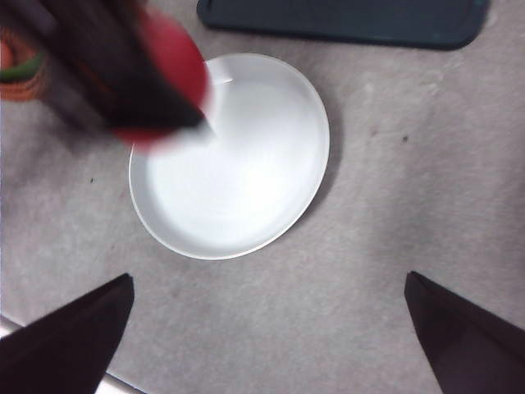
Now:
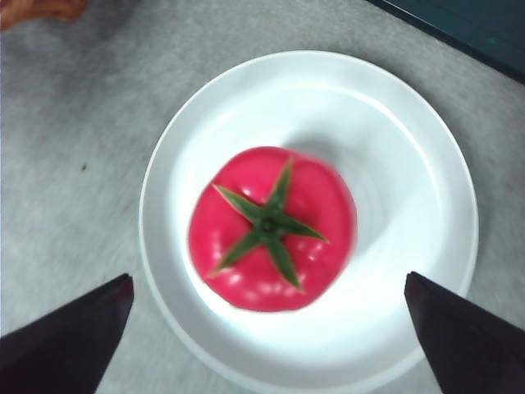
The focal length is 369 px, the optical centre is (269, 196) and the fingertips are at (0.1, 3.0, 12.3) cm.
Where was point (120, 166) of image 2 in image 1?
[115, 170]
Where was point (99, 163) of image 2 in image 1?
[101, 174]
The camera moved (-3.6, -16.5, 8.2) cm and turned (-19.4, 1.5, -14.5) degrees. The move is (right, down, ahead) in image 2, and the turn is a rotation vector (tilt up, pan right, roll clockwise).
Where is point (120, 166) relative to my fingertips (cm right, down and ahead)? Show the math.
Same point in image 1: (115, 170)
Lens distortion: small
Without the rotation = (115, 170) rotated by (19.4, -1.5, 14.5) degrees = (116, -9)
Disparity in y = -9 - 166 = -175 px
Pixels from centre = -9 - 196 = -205 px
Depth = (focal length · move down - pixels from centre · move ahead) / disparity = (369 · (-16.5) - (-205) · 8.2) / (-175) = (-6088.5 - (-1681)) / (-175) = -4407.5 / (-175) = 25.2 cm
Right of the camera = (x - centre x) · depth / focal length = (120 - 269) · 25.2 / 369 = -10.2 cm
Down from the camera = (y - centre y) · depth / focal length = (166 - 196) · 25.2 / 369 = -2.0 cm
Offset = (right, down, depth) - fingertips = (-10.2, -2.0, 25.2) - (0.1, 3.0, 12.3) = (-10.3, -5.0, 12.9) cm
Would closing now pinch that exact spot? no
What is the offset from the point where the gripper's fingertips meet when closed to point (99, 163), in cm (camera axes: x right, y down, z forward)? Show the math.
Same point in image 1: (101, 174)
Lens distortion: small
Without the rotation = (101, 174) rotated by (19.4, -1.5, 14.5) degrees = (100, -9)
Disparity in y = -9 - 163 = -172 px
Pixels from centre = -9 - 196 = -205 px
Depth = (focal length · move down - pixels from centre · move ahead) / disparity = (369 · (-16.5) - (-205) · 8.2) / (-172) = (-6088.5 - (-1681)) / (-172) = -4407.5 / (-172) = 25.6 cm
Right of the camera = (x - centre x) · depth / focal length = (99 - 269) · 25.6 / 369 = -11.8 cm
Down from the camera = (y - centre y) · depth / focal length = (163 - 196) · 25.6 / 369 = -2.3 cm
Offset = (right, down, depth) - fingertips = (-11.8, -2.3, 25.6) - (0.1, 3.0, 12.3) = (-11.9, -5.3, 13.3) cm
Would closing now pinch that exact spot? no
